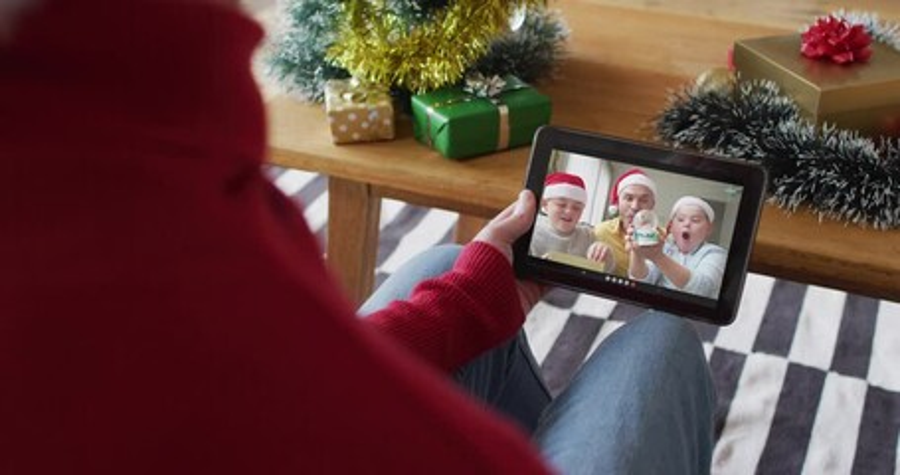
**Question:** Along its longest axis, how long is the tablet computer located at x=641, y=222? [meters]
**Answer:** 0.27 m

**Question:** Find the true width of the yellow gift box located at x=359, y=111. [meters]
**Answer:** 0.10 m

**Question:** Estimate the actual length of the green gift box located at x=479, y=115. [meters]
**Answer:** 0.17 m

